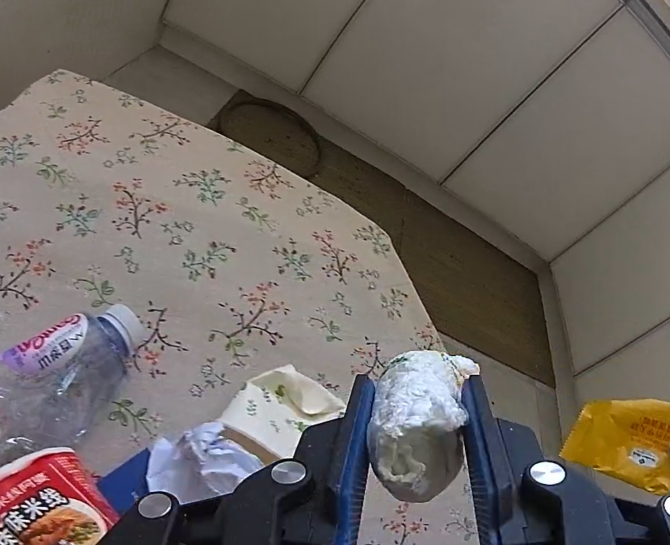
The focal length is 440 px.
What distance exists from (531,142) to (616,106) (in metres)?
0.223

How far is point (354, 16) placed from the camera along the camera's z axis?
2.625 feet

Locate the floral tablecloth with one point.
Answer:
(62, 215)

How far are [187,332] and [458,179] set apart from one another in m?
0.861

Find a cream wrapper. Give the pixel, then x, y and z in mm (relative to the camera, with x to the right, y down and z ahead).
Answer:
(277,408), at (-42, 92, 294)

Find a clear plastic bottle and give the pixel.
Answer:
[47, 380]

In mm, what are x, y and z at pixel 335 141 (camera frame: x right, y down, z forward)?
(-6, -318, 1050)

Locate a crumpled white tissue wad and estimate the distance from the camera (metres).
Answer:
[417, 434], 0.098 metres

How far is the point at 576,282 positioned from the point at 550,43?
1.985ft

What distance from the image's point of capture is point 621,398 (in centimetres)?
72.8

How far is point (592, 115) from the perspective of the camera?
82.4 cm

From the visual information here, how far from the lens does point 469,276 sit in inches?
40.88

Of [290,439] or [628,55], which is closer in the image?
[290,439]

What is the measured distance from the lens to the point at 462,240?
111.4 centimetres

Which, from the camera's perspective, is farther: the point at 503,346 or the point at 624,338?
the point at 503,346

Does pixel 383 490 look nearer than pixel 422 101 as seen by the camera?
Yes

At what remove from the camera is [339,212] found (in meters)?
0.495

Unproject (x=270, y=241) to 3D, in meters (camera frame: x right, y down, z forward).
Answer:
(-0.060, -0.029, 0.411)

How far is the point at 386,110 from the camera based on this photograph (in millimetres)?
942

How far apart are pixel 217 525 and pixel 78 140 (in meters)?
0.406

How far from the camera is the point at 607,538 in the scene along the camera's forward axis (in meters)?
0.052
